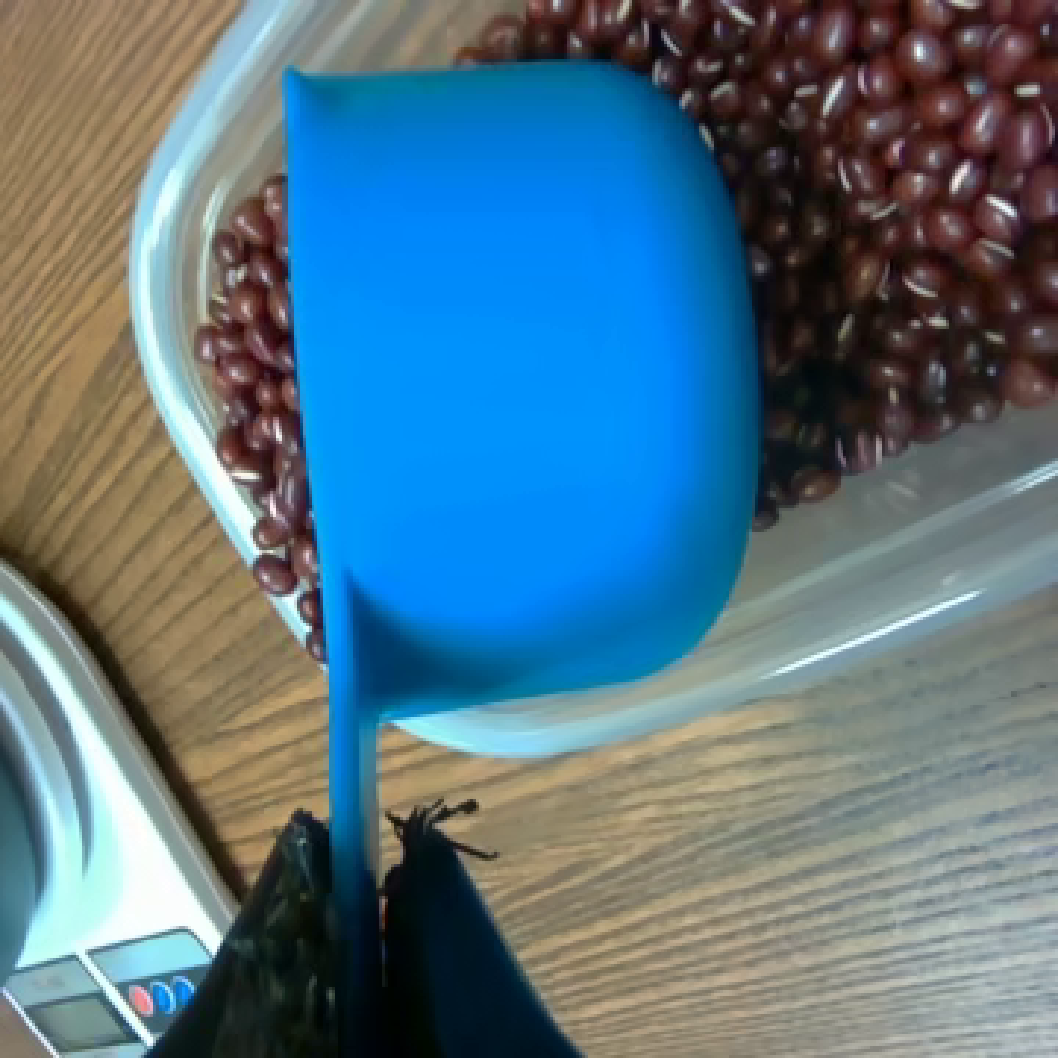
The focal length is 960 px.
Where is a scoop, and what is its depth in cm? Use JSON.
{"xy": [527, 351], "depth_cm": 9.0}
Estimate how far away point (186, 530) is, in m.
0.276
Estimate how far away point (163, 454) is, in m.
0.272
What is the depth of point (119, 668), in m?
0.314
